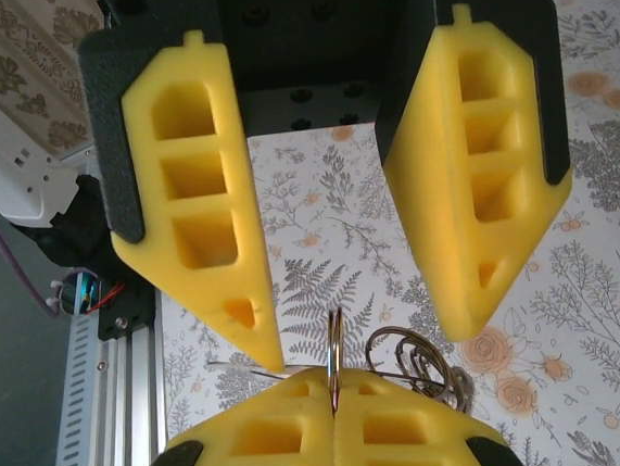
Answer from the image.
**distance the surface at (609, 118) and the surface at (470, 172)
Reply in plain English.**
It comes to 45.7 centimeters.

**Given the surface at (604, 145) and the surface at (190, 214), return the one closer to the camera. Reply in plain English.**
Should be the surface at (190, 214).

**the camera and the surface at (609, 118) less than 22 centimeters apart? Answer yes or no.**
no

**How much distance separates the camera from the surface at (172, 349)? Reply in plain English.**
I'd estimate 46.8 centimeters.

